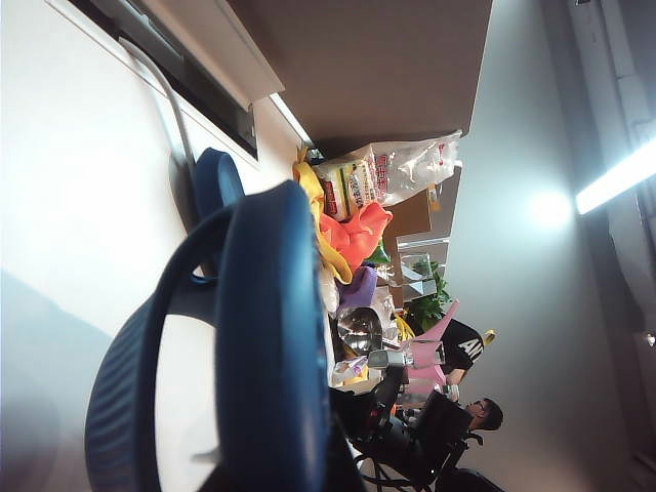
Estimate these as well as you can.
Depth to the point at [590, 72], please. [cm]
The depth is 392.8 centimeters.
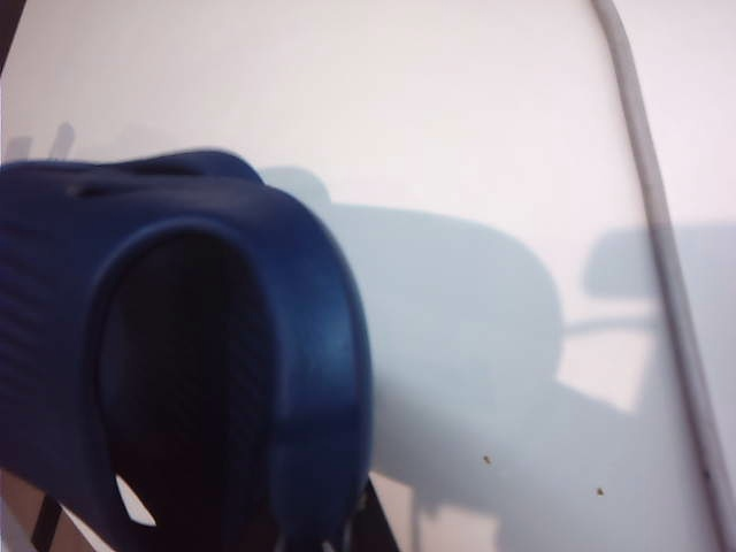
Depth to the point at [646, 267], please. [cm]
The depth is 19.1 centimeters.
